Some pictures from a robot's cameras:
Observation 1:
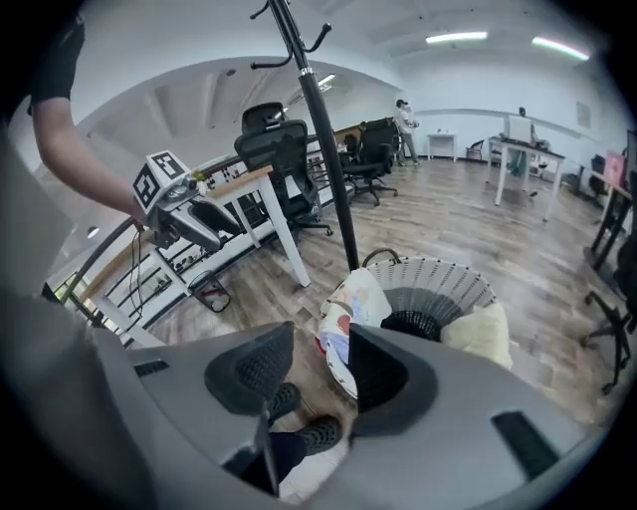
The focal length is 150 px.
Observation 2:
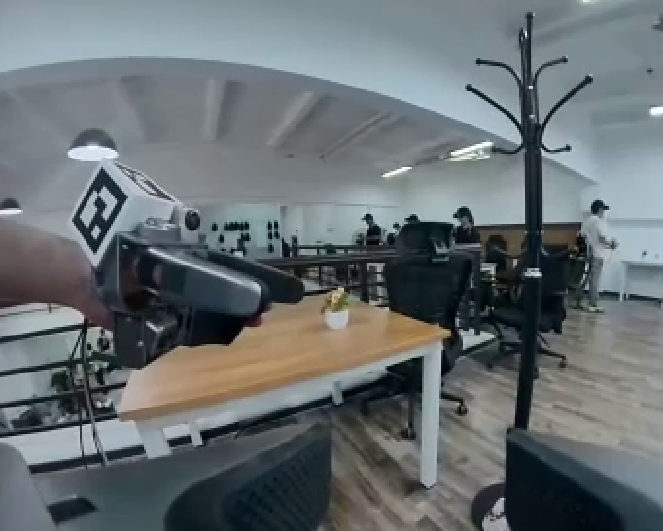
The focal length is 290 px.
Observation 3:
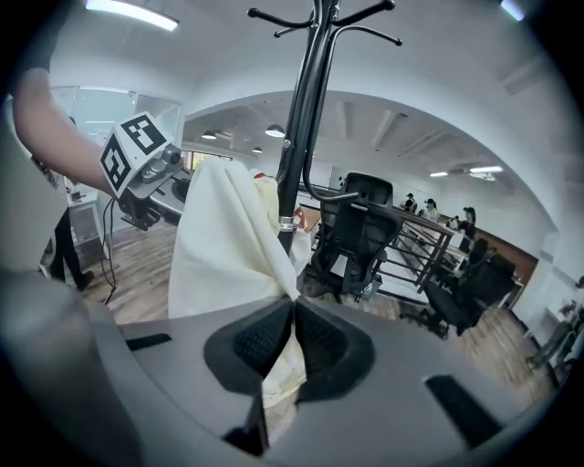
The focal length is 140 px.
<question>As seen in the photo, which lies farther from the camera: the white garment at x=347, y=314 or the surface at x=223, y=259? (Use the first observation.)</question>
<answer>surface at x=223, y=259</answer>
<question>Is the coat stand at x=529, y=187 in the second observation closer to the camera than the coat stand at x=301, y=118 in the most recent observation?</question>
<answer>nope</answer>
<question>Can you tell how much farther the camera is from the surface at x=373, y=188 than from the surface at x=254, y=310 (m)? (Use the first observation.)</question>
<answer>0.91</answer>
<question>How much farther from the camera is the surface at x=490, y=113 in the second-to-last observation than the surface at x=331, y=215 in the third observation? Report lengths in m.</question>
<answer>1.59</answer>
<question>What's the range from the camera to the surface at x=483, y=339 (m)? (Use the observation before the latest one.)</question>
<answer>2.53</answer>
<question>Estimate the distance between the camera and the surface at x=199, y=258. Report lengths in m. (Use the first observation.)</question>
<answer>1.35</answer>
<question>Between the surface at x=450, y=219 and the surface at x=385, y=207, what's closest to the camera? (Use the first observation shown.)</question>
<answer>surface at x=450, y=219</answer>
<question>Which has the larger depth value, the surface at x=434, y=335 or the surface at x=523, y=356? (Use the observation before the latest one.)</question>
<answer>surface at x=434, y=335</answer>
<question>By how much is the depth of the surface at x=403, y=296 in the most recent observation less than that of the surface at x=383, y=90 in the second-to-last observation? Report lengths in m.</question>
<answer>0.62</answer>
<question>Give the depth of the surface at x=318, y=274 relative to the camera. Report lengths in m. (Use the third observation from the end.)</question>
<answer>1.05</answer>
